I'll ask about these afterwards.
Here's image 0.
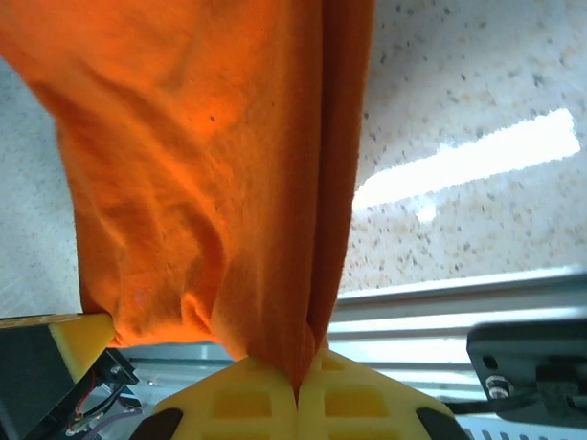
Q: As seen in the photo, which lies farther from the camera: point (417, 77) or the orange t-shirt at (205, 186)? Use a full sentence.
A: Between point (417, 77) and the orange t-shirt at (205, 186), the one lying at greater depth is the orange t-shirt at (205, 186).
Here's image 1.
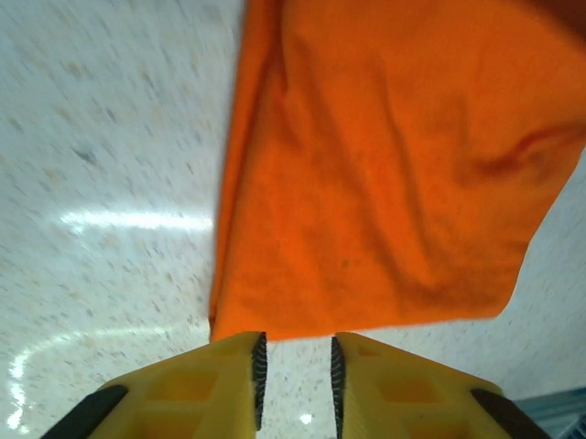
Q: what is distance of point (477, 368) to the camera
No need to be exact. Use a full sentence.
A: Point (477, 368) appears at a camera distance of 375 mm.
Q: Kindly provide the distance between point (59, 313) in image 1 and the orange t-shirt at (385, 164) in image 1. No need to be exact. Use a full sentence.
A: The distance of point (59, 313) in image 1 from the orange t-shirt at (385, 164) in image 1 is about 190 mm.
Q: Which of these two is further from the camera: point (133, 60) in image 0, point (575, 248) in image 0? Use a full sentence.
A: Of point (133, 60) in image 0 and point (575, 248) in image 0, the more remote from the camera is point (133, 60) in image 0.
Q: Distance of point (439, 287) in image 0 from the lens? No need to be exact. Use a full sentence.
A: The z-distance from the camera to point (439, 287) in image 0 is 202 mm.
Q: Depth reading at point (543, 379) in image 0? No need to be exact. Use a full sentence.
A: The distance from the camera to point (543, 379) in image 0 is 194 mm.
